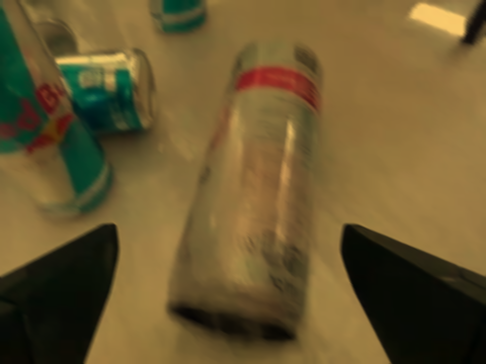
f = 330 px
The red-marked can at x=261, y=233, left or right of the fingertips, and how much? 1.0 centimeters right
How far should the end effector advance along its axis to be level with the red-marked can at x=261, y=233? roughly 1.0 centimeters
